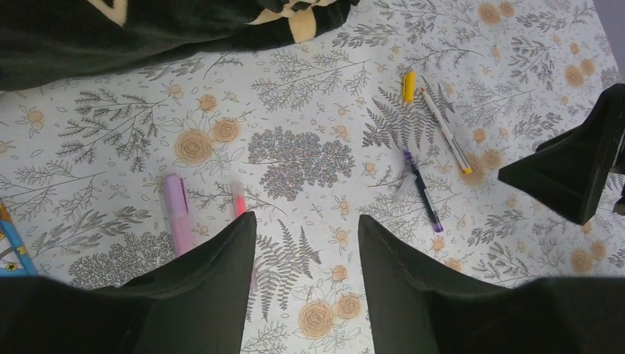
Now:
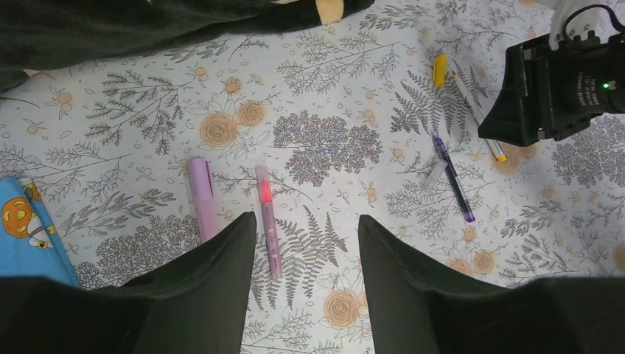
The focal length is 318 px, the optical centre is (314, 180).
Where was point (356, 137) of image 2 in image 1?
[329, 152]
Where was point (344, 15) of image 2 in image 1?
[317, 34]
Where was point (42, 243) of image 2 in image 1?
[11, 265]
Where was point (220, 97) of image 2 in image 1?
[195, 115]
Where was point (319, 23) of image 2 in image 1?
[293, 42]
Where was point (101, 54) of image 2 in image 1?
[73, 73]
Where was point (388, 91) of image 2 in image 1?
[359, 107]
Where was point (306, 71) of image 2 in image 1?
[280, 88]
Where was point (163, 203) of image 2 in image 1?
[138, 221]
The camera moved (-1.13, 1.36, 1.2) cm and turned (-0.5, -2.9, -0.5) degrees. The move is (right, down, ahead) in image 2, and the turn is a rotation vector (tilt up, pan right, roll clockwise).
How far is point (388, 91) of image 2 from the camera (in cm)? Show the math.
In image 1: (359, 107)
Lens distortion: small
Corrected for the turn = (359, 107) rotated by (0.5, 2.9, 0.5) degrees = (376, 104)
Disparity in y = 104 − 91 = 13 px
Pixels from centre = 104 − 180 = -76 px
Depth = (focal length × move down − pixels from centre × move ahead) / disparity = (318 × 1.36 − (-76) × 1.2) / 13 = (432.48 − (-91.2)) / 13 = 523.68 / 13 = 40.3 cm
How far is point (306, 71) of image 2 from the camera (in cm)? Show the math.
In image 1: (280, 88)
Lens distortion: small
Corrected for the turn = (280, 88) rotated by (0.5, 2.9, 0.5) degrees = (297, 85)
Disparity in y = 85 − 71 = 14 px
Pixels from centre = 85 − 180 = -95 px
Depth = (focal length × move down − pixels from centre × move ahead) / disparity = (318 × 1.36 − (-95) × 1.2) / 14 = (432.48 − (-114)) / 14 = 546.48 / 14 = 39.0 cm
